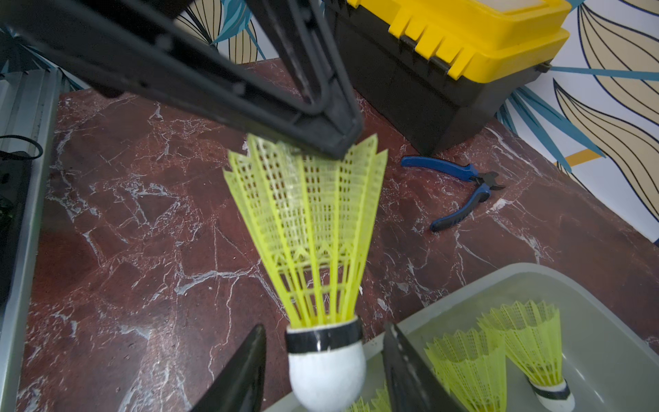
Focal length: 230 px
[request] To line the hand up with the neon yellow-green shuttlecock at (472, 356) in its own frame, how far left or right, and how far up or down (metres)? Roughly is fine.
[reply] Right 0.12 m, then down 0.11 m.
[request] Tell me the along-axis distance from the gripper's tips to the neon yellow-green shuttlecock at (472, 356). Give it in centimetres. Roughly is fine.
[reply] 6 cm.
